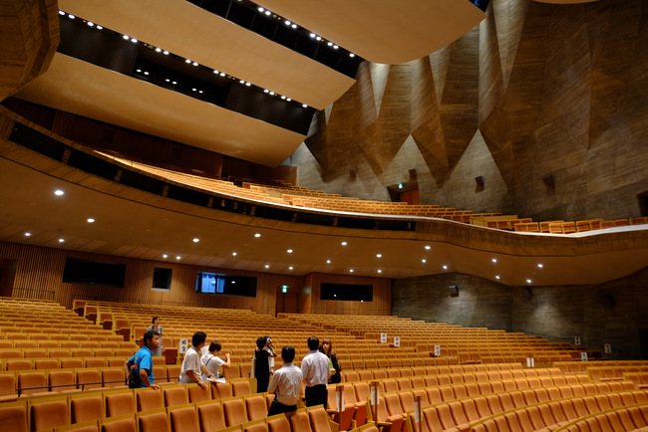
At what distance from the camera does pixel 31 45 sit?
4.91 m

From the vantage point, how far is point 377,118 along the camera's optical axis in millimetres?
18719

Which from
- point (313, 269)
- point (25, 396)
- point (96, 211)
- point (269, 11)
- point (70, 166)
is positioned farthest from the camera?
point (313, 269)

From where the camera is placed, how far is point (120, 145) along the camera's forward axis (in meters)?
15.8

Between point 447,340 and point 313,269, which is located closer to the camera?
point 447,340

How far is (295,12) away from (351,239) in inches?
271

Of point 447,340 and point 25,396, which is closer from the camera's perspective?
point 25,396

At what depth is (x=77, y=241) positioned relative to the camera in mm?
12531

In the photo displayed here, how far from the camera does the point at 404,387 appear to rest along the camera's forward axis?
5484mm

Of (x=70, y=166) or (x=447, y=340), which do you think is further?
(x=447, y=340)

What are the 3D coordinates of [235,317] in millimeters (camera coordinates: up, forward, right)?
(-2963, 12789, -2584)

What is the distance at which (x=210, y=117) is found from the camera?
617 inches

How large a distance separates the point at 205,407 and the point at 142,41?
12.1 m

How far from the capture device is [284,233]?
13.6 m

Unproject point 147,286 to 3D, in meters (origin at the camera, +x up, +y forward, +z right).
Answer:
(-2.36, 14.69, -5.95)

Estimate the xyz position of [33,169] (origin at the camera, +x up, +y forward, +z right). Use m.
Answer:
(0.91, 8.53, -5.68)

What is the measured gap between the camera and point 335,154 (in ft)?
68.0

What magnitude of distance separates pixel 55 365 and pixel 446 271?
14.3 meters

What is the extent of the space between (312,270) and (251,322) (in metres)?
5.65

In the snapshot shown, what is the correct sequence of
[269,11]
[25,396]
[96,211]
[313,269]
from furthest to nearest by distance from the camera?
[313,269] → [269,11] → [96,211] → [25,396]

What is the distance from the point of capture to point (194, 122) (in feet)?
51.9

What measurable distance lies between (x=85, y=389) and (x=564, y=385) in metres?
6.15

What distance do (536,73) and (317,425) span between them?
47.0 feet
